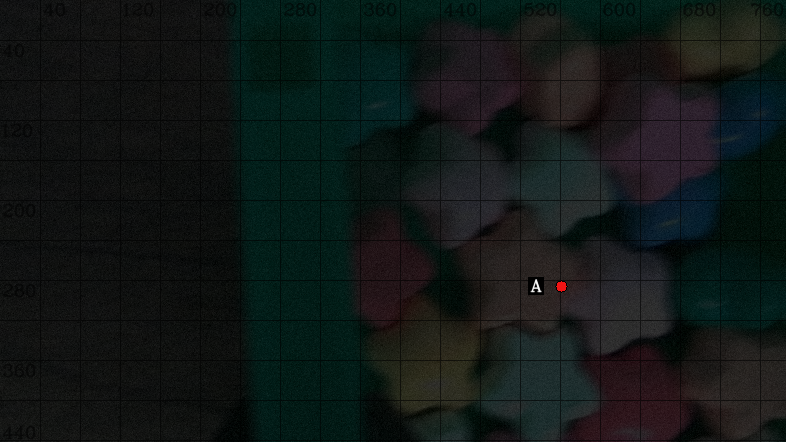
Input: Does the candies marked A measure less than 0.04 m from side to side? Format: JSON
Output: {"value": true}
